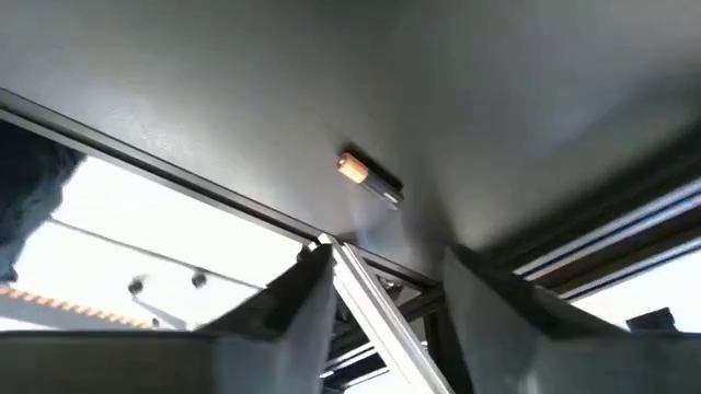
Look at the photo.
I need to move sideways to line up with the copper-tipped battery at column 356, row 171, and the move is 8 mm left.
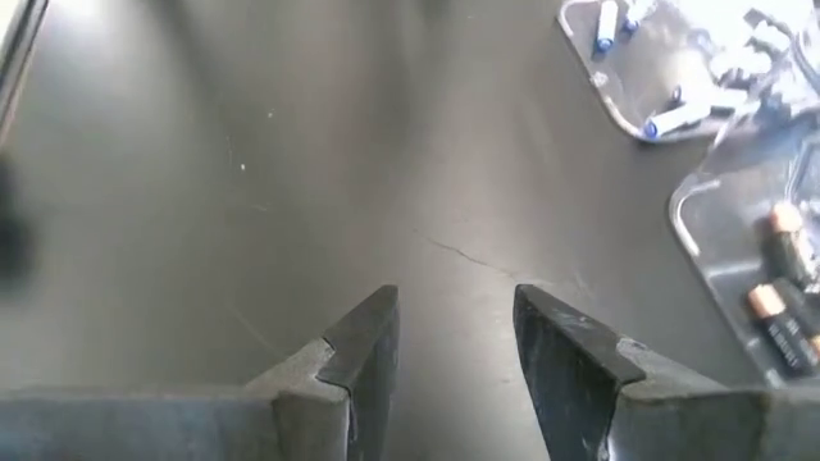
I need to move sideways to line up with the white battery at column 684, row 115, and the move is 165 mm right.
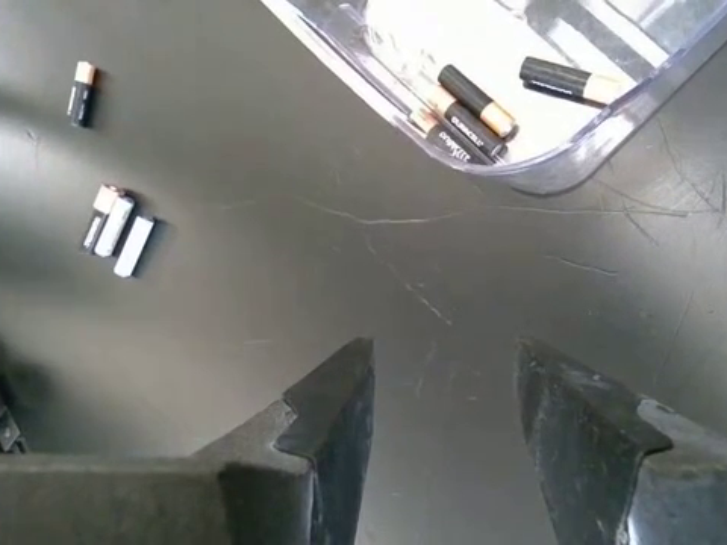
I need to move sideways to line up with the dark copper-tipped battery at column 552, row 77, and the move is 62 mm right.
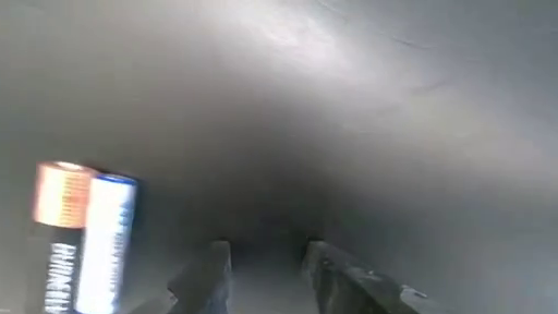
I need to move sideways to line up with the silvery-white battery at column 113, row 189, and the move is 40 mm left.
